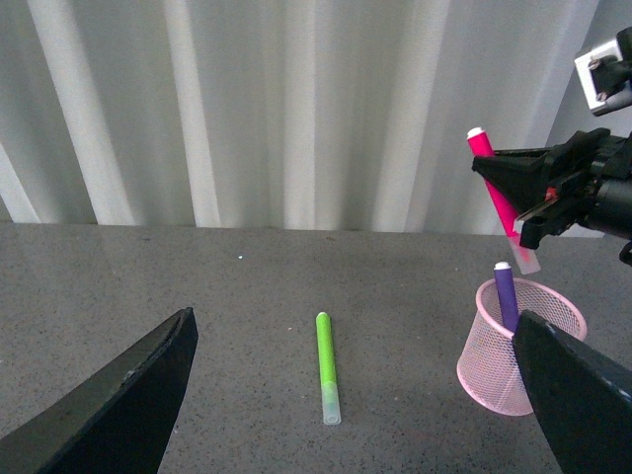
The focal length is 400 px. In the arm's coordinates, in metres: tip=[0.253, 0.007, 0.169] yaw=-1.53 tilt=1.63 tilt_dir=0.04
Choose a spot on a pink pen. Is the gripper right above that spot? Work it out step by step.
Pink pen: pixel (477, 137)
Going straight down, the gripper lands: below the image
Error right in the image ≈ 0.116 m
Error up in the image ≈ 0.222 m
Image right, in the arm's axes = (cos(yaw), sin(yaw)) = (cos(-1.53), sin(-1.53)) = (0.041, -0.999)
Image up, in the arm's axes = (-sin(yaw), cos(yaw)) = (0.999, 0.041)
Move = error right × image right + error up × image up = 0.116 × (0.041, -0.999) + 0.222 × (0.999, 0.041) = (0.227, -0.107) m
Goal = tip + move = (0.253, 0.007) + (0.227, -0.107) = (0.480, -0.100) m
Distance to move = √(0.227² + (-0.107)²) = 0.251 m
Lined up (within 0.02 m)? 0.251 ≥ 0.02, so no
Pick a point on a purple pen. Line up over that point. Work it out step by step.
Purple pen: pixel (504, 276)
Going straight down, the gripper lands: below the image
Error right in the image ≈ 0.172 m
Error up in the image ≈ 0.231 m
Image right, in the arm's axes = (cos(yaw), sin(yaw)) = (cos(-1.53), sin(-1.53)) = (0.041, -0.999)
Image up, in the arm's axes = (-sin(yaw), cos(yaw)) = (0.999, 0.041)
Move = error right × image right + error up × image up = 0.172 × (0.041, -0.999) + 0.231 × (0.999, 0.041) = (0.238, -0.162) m
Goal = tip + move = (0.253, 0.007) + (0.238, -0.162) = (0.491, -0.155) m
Distance to move = √(0.238² + (-0.162)²) = 0.288 m
Lined up before moving (within 0.02 m)? 0.288 ≥ 0.02, so no
